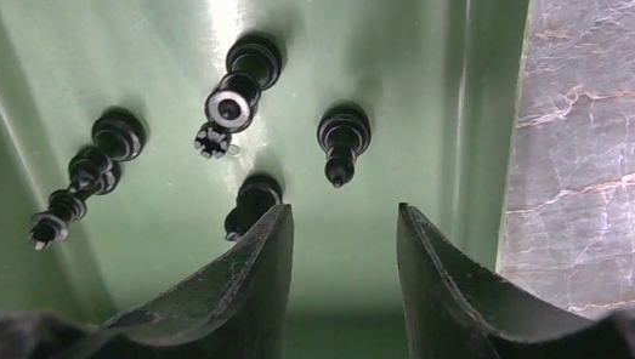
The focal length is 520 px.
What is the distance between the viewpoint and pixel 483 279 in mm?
91

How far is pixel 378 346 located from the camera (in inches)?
9.35

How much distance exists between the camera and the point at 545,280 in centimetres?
22.6

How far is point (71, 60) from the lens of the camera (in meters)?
0.189

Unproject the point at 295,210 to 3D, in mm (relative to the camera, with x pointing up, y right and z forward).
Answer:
(-13, -8, 217)

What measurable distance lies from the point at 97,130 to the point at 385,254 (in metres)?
0.124

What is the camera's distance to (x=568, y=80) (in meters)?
0.173

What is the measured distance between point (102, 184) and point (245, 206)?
0.058 m

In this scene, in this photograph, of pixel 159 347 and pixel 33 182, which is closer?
pixel 159 347

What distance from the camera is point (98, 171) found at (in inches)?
7.18

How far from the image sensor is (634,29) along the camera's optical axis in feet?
0.528

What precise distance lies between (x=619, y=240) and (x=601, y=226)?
0.039 ft

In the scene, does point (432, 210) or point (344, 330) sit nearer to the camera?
point (432, 210)

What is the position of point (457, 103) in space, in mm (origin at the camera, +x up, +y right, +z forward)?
(27, 49, 180)

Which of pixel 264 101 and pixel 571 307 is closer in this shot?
pixel 264 101

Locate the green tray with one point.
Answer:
[499, 46]

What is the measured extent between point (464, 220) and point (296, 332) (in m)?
0.096

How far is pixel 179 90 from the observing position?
7.53 inches
